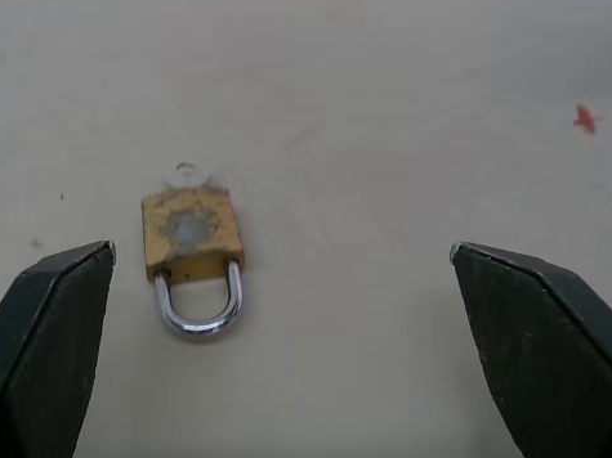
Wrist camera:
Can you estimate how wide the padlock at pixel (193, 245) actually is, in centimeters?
2.2 cm
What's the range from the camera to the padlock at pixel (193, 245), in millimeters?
117 mm
